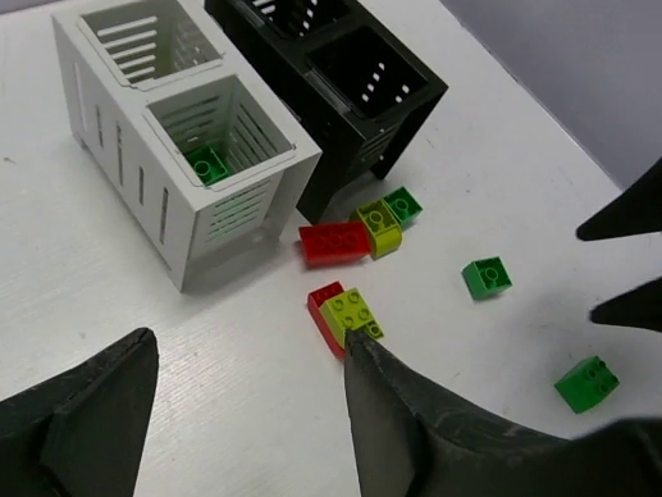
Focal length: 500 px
Which item is farther from the fingertips of the robot's gripper, the black box near [297, 49] or the green brick near [485, 278]?
Answer: the green brick
Which is it in the photo: is the green brick near [485, 278] up or down from the white box near [158, 86]?
Answer: down
how far and which way, in camera directions (left/right, up/down, forward/back), is the white box near [158, 86] from the green lego near [585, 387]?
Answer: 36.6 centimeters to the left, then 23.0 centimeters up, then 10.9 centimeters back
